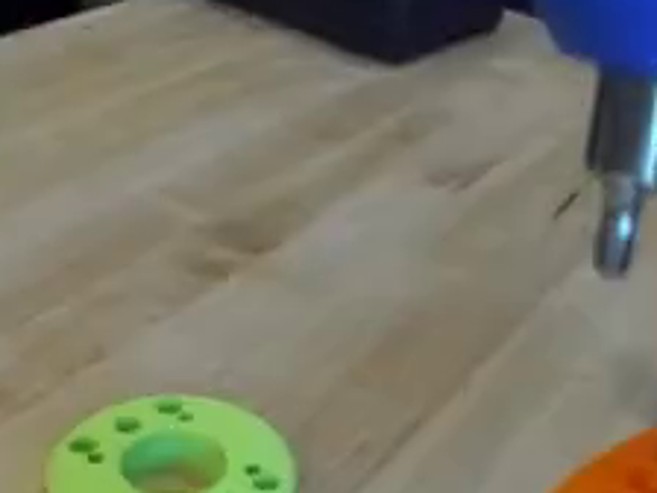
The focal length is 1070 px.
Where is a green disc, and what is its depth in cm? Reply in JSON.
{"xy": [168, 468], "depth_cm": 40.8}
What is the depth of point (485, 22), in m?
0.89
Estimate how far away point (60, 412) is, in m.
0.43
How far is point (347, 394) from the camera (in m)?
0.47
